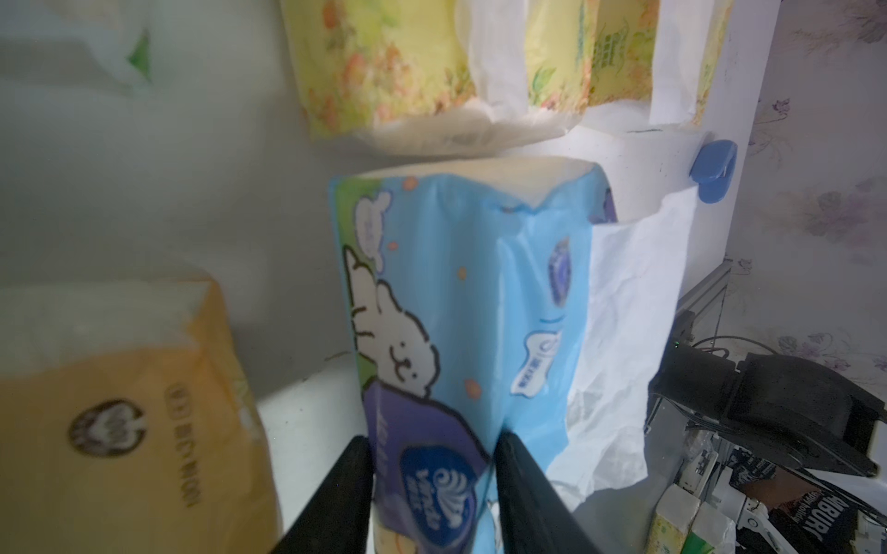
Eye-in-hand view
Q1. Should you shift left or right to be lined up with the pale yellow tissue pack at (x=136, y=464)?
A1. left

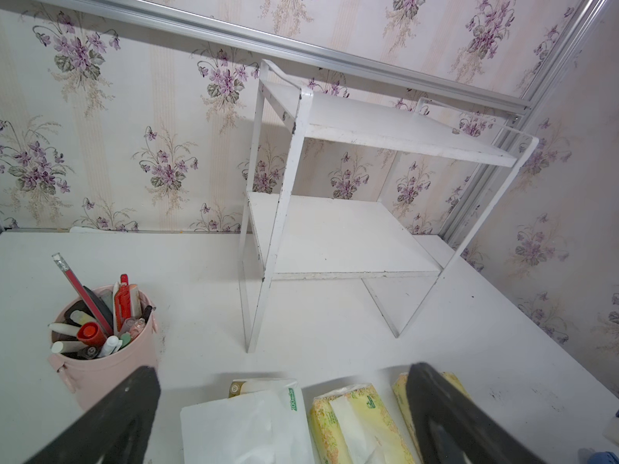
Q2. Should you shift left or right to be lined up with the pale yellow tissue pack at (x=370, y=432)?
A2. right

